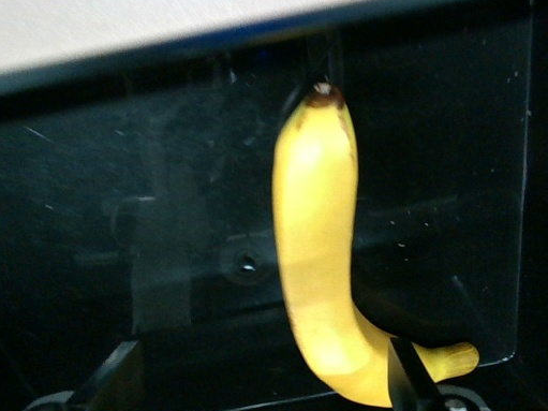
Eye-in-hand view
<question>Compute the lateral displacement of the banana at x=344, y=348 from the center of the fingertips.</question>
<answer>right 0.035 m</answer>
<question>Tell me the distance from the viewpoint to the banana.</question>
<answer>approximately 0.203 m</answer>
